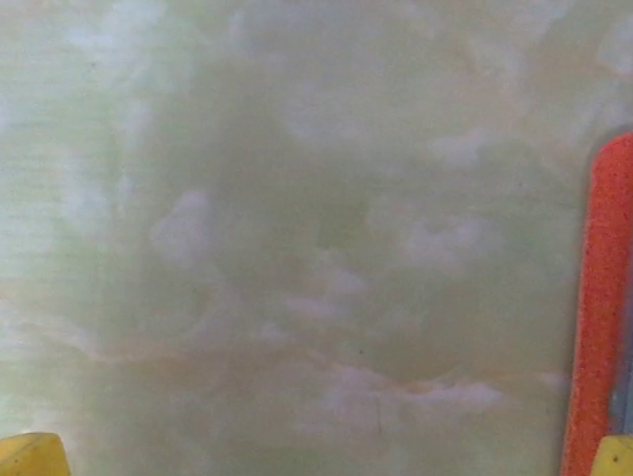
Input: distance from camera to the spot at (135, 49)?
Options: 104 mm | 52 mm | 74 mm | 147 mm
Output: 104 mm
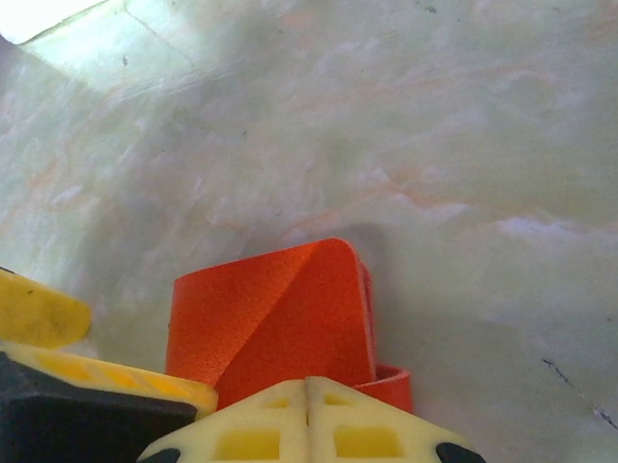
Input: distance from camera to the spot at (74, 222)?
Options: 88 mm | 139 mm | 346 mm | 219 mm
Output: 219 mm
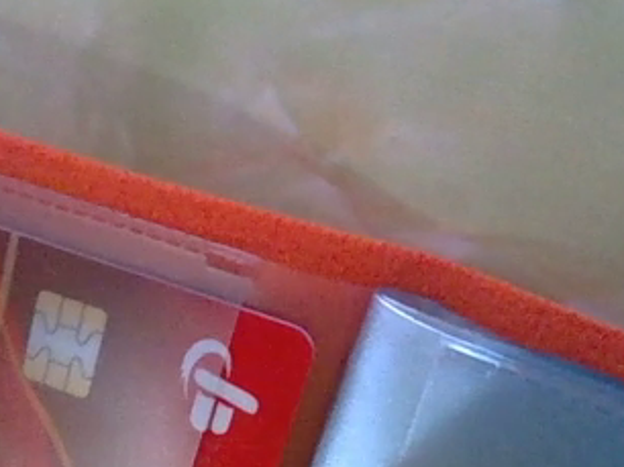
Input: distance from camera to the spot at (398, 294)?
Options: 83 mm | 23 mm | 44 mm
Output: 83 mm
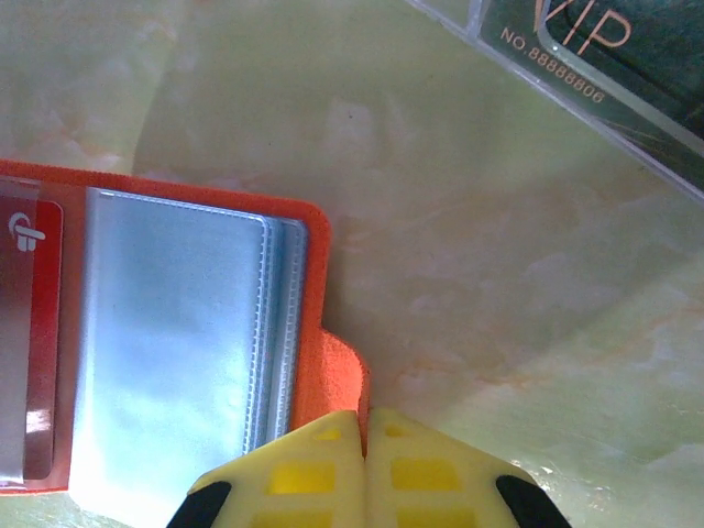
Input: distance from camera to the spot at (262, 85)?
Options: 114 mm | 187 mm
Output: 114 mm
